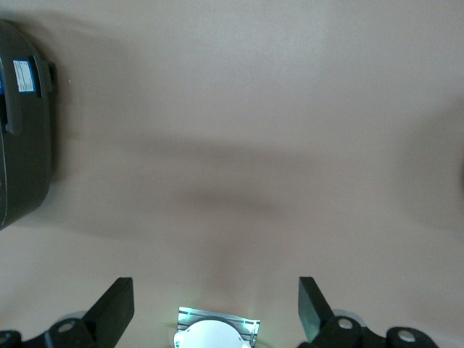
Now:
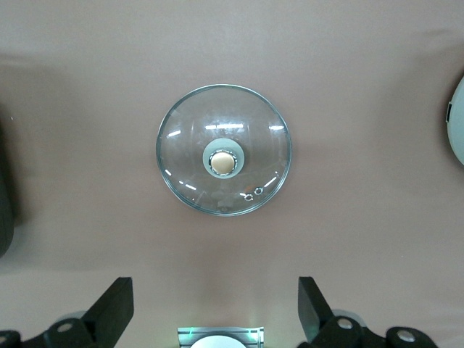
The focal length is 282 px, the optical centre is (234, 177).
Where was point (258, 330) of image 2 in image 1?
[254, 322]
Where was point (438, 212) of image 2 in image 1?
[445, 243]
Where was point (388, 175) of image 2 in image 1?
[407, 201]
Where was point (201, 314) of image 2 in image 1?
[205, 298]
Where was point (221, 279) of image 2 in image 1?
[231, 268]
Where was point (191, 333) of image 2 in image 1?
[189, 313]
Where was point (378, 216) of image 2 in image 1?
[389, 237]
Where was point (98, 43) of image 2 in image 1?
[168, 27]
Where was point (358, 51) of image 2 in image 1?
[406, 83]
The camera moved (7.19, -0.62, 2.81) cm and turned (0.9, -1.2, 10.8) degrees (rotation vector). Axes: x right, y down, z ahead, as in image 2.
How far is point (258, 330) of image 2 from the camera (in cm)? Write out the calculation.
Match in image 1: (254, 322)
Lens distortion: small
Corrected for the turn = (254, 322) rotated by (-0.9, 1.2, -10.8) degrees = (288, 321)
Parallax in x = 288 - 258 = 30 px
Pixels from centre = 288 - 234 = 54 px
Depth = (focal length × move right - pixels from centre × move ahead) / parallax = (282 × 7.19 - 54 × 2.81) / 30 = (2027.58 - 151.74) / 30 = 1875.84 / 30 = 62.5 cm
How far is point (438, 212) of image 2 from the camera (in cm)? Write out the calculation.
Match in image 1: (445, 243)
Lens distortion: small
Corrected for the turn = (445, 243) rotated by (-0.9, 1.2, -10.8) degrees = (464, 207)
Parallax in x = 464 - 438 = 26 px
Pixels from centre = 464 - 234 = 230 px
Depth = (focal length × move right - pixels from centre × move ahead) / parallax = (282 × 7.19 - 230 × 2.81) / 26 = (2027.58 - 646.3) / 26 = 1381.28 / 26 = 53.1 cm
